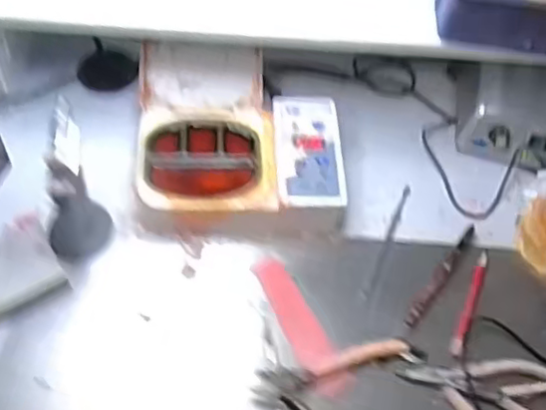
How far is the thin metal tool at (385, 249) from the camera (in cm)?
62.4
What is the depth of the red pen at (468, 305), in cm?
58.2
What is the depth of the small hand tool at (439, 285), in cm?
59.7
